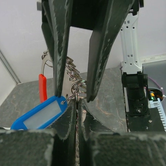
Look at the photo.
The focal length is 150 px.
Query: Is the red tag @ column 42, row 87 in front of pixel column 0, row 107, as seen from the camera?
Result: yes
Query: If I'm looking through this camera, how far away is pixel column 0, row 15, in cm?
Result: 80.0 cm
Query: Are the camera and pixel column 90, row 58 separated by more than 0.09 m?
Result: yes
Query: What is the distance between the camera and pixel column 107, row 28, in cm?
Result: 10.0 cm
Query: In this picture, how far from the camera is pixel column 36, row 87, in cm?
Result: 92.2 cm
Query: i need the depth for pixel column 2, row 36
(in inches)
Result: 34.3 in
